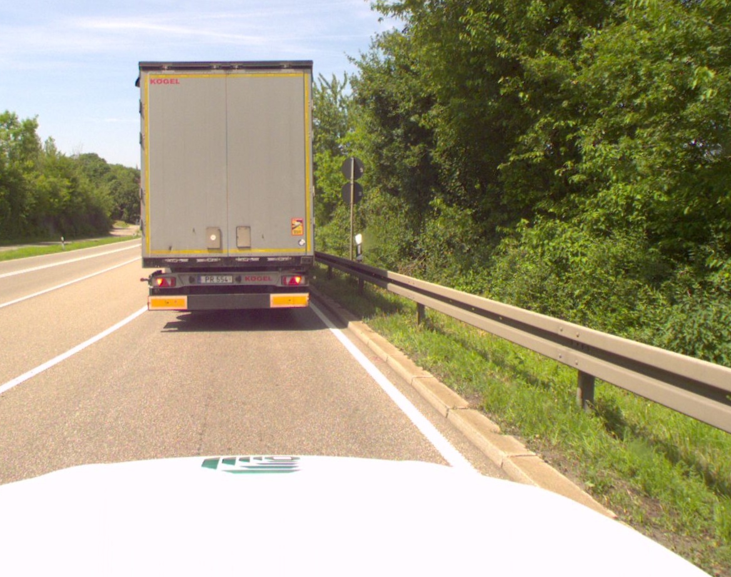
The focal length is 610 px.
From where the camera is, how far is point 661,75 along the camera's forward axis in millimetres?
6794

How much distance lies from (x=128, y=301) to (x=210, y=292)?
3534 mm

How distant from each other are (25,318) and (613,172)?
9004 mm

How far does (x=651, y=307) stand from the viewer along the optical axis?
793cm

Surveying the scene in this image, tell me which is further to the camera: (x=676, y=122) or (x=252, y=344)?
(x=252, y=344)

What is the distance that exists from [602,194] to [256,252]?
15.4ft

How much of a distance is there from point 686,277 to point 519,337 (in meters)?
2.72

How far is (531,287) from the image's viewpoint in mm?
10286

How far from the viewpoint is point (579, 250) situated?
9212 mm

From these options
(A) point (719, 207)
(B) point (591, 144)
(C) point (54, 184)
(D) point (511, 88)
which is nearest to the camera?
(A) point (719, 207)

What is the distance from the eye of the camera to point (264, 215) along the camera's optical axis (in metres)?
8.92

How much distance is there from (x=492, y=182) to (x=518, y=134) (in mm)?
3631

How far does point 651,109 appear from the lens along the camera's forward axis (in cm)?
725

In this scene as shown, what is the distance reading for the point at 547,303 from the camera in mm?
9916

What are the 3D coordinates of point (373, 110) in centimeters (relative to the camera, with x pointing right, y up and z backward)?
(12, 470, -1616)

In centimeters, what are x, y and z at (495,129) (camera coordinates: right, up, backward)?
(267, 343, -1368)

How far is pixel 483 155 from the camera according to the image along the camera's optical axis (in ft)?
43.8

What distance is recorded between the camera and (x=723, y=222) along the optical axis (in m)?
6.98

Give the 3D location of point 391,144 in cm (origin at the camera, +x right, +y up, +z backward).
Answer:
(62, 423, -1816)

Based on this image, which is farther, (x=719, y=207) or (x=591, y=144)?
(x=591, y=144)

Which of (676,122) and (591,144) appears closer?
(676,122)

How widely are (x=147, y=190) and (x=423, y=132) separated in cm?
896

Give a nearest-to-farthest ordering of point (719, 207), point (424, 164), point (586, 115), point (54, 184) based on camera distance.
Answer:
point (719, 207) → point (586, 115) → point (424, 164) → point (54, 184)
